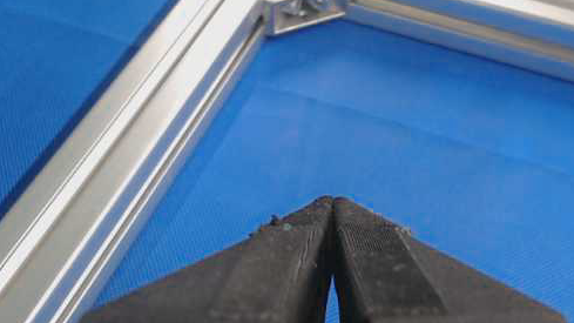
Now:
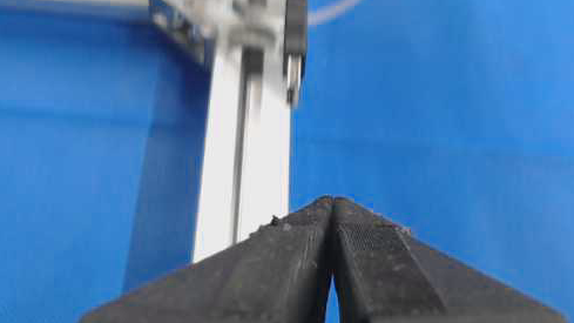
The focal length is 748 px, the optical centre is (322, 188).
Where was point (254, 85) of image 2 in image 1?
out of view
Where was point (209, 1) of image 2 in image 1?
out of view
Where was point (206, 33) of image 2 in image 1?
out of view
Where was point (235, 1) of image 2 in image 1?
out of view
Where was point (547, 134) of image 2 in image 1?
out of view
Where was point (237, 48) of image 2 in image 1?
out of view
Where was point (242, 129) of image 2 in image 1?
out of view
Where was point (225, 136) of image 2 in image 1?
out of view
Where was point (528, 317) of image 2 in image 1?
on the gripper
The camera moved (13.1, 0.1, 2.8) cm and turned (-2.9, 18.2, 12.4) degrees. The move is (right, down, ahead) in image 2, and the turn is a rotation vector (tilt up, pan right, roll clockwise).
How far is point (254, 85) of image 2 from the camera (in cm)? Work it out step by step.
In image 1: out of view, so can't triangulate
Depth by eye ≈ 28.5 cm
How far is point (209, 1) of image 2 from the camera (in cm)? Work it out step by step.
In image 1: out of view, so can't triangulate
Depth by eye ≈ 30.4 cm
